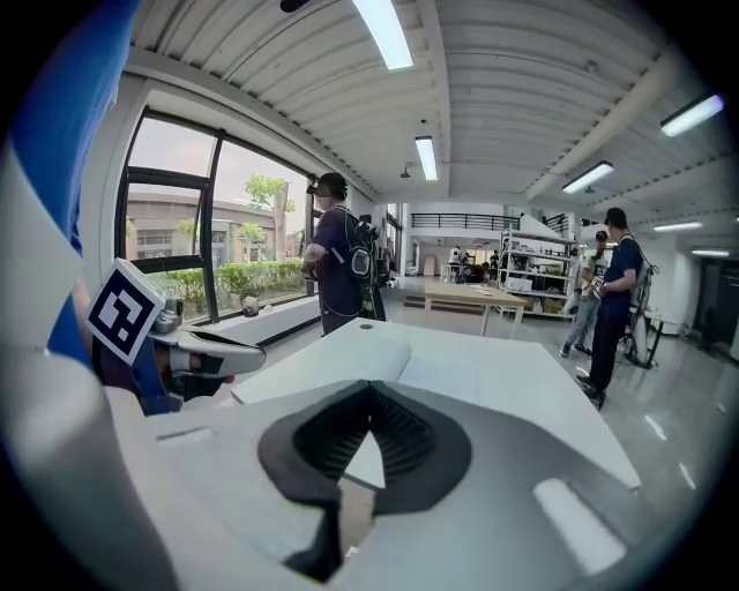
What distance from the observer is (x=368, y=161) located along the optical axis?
272.3 centimetres

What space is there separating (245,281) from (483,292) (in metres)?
2.87

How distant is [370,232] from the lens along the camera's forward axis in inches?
41.47

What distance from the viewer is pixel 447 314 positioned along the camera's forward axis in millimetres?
3515

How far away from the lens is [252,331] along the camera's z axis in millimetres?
1821

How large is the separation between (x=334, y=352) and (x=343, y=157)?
3.38 metres

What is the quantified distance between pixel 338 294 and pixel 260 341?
158.4 cm

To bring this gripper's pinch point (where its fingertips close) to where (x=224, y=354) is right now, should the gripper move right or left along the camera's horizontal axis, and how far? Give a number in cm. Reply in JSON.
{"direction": "left", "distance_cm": 14.3}

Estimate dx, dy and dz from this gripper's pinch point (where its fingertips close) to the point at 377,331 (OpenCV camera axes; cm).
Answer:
(2.6, 8.9, 55.7)

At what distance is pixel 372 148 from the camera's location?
2.31 meters

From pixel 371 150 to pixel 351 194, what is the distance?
110.4 cm

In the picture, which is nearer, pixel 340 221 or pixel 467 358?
pixel 467 358

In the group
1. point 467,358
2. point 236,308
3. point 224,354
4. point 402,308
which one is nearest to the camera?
point 224,354

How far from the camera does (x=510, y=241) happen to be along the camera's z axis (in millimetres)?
2937

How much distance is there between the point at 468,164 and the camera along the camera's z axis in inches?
96.12

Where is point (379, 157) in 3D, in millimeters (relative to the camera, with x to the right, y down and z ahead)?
(129, -2428, 2591)

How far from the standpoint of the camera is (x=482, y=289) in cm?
190.4

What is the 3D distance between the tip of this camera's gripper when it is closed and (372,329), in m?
0.58

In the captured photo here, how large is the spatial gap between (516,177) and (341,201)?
372.2 cm

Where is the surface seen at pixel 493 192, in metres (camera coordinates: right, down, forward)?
(2.864, -2.431, 3.245)

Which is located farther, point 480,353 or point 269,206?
point 269,206

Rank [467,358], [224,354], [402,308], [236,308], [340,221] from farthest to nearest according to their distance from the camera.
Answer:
[402,308] > [236,308] > [340,221] > [467,358] > [224,354]

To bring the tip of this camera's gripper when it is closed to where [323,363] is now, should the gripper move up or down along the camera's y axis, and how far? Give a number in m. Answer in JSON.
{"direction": "down", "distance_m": 0.130}

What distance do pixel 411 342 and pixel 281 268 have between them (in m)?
2.55

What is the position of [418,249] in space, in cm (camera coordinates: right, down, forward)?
(139.3, -135.7, 501.3)

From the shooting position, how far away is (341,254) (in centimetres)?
101.8

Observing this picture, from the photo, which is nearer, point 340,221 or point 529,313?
point 340,221
